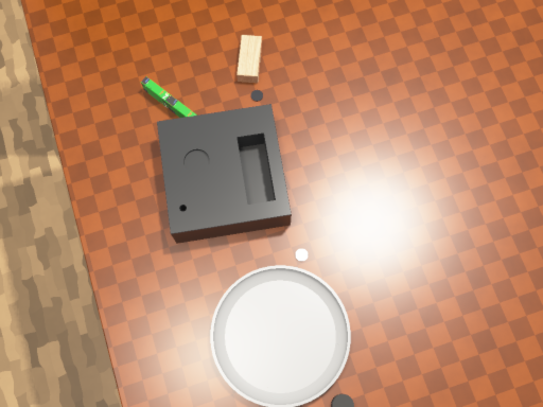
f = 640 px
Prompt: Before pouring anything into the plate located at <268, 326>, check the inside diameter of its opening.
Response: 0.19 m

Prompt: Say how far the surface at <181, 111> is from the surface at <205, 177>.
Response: 0.13 m

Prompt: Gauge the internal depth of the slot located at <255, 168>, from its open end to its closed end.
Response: 0.04 m

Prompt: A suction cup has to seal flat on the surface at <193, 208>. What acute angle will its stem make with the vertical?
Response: 0 degrees

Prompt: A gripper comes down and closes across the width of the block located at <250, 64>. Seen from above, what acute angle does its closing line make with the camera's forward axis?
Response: 85 degrees

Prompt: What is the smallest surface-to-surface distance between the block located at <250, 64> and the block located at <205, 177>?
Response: 0.07 m

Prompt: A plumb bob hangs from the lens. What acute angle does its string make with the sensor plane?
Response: 73 degrees

